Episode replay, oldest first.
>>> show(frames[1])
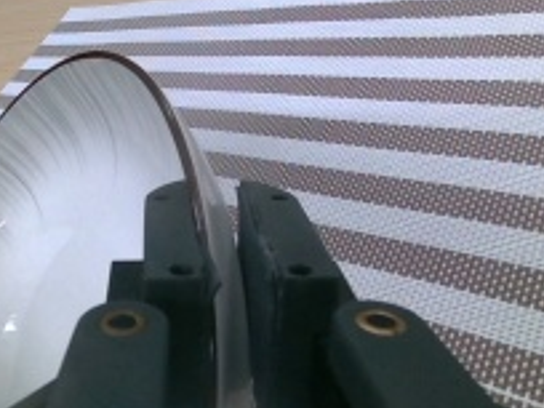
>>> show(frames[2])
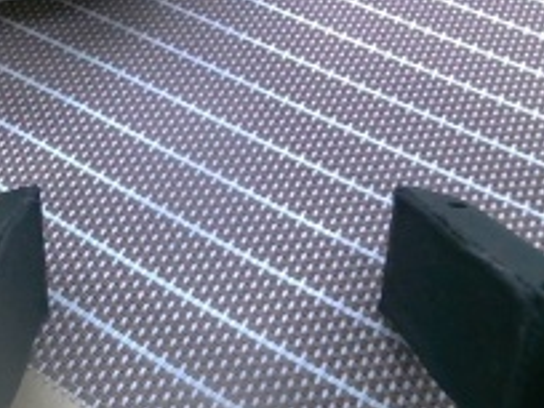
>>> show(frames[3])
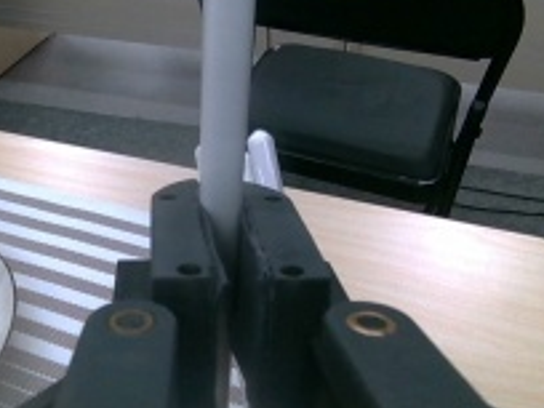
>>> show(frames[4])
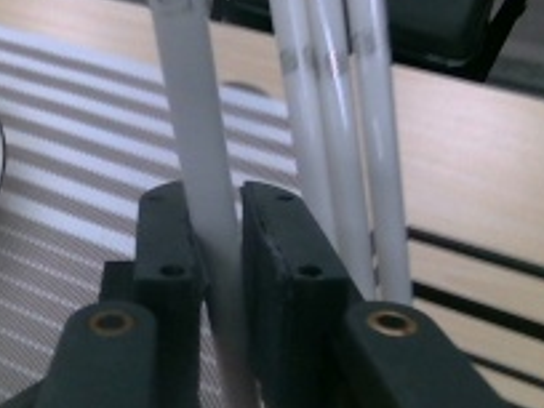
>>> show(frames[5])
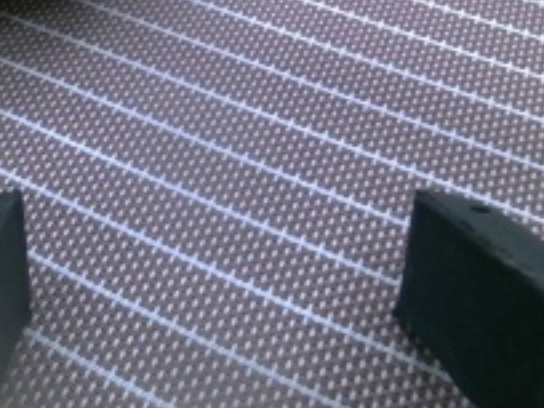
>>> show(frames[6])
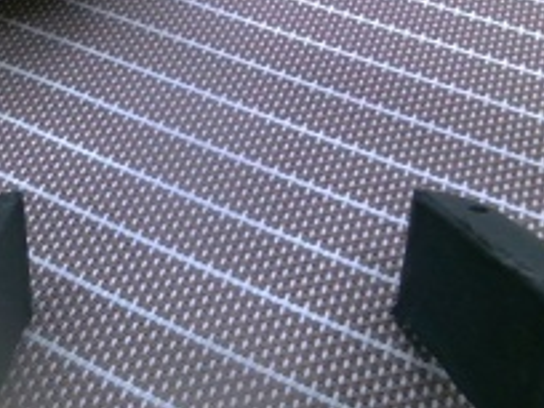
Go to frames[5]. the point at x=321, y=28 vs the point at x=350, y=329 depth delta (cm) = 4
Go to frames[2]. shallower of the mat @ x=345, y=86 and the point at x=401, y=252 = point at x=401, y=252
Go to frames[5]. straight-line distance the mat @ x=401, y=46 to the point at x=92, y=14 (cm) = 8
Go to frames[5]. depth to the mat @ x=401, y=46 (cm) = 15
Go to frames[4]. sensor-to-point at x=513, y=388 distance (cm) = 29
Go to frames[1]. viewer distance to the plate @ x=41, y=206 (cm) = 17
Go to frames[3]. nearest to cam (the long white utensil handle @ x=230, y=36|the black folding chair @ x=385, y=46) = long white utensil handle
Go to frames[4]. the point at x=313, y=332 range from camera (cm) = 8
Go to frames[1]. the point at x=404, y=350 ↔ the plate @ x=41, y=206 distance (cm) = 13
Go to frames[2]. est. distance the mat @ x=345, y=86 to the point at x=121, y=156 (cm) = 5
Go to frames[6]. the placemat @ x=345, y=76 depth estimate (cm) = 14
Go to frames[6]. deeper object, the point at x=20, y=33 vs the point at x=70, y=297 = point at x=20, y=33
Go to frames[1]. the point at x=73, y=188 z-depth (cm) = 16
